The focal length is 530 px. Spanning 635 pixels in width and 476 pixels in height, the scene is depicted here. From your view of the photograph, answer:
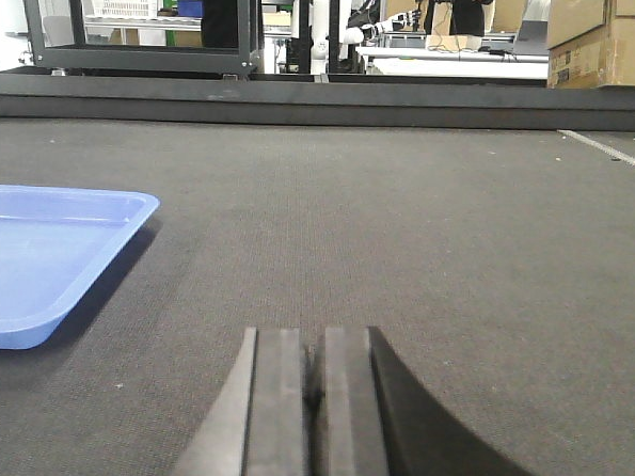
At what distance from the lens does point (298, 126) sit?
1003 mm

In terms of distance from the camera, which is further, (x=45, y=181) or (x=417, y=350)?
(x=45, y=181)

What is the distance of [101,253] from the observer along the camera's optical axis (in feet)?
1.39

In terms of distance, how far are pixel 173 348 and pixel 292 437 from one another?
0.29 m

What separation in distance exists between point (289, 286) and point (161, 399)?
0.15 m

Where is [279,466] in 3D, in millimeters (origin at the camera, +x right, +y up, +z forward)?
(-5, -33, 77)

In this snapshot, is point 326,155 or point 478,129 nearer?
point 326,155

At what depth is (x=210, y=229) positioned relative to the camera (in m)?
0.55

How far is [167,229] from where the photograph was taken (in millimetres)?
542

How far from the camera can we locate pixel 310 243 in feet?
1.70

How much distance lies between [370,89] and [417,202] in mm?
430

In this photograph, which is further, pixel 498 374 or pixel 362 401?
pixel 498 374

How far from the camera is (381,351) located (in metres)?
0.11

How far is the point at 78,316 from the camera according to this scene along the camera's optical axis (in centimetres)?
38.9

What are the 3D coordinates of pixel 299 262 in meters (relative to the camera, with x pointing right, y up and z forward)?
(-0.017, -0.022, 0.480)

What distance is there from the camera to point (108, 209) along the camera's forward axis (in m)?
0.55

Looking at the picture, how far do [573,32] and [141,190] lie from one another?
91.5cm

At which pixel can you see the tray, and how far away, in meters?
[30,260], 0.466 meters
